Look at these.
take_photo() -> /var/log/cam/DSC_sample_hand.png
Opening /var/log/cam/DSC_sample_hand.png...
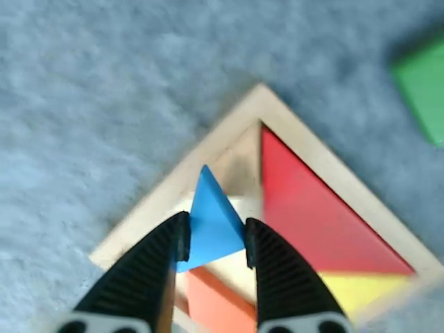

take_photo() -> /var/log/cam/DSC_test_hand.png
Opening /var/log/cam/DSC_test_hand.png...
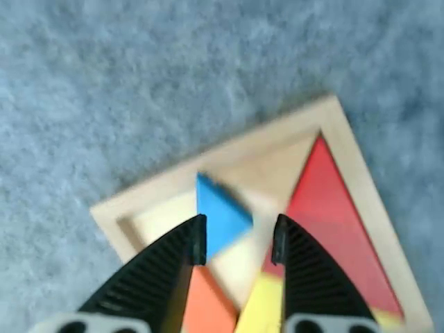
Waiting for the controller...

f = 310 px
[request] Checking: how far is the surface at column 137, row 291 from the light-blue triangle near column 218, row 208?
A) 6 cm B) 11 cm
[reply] A
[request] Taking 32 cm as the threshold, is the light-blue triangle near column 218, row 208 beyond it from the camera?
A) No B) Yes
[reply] A
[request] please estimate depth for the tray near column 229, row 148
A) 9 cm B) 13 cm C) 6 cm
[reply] B
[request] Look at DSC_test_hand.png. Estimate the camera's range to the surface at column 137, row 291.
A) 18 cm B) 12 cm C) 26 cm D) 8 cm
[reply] D
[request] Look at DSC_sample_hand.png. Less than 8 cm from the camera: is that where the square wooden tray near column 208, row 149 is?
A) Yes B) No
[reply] B
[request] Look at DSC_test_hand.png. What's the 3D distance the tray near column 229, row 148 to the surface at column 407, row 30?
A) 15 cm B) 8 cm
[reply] B
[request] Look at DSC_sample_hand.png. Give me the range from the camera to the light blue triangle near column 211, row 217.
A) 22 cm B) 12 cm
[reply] B
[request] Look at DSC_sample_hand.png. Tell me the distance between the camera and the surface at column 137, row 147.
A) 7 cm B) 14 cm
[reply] B
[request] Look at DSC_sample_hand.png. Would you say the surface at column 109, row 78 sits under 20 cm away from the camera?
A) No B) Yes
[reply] B
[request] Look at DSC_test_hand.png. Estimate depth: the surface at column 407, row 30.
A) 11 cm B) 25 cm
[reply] A
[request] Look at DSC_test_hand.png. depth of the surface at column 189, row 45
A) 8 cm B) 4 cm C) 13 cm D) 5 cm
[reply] C
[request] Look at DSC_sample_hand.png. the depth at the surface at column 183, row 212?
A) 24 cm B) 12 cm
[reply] B
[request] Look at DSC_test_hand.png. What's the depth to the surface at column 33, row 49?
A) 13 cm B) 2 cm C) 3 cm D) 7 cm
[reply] A
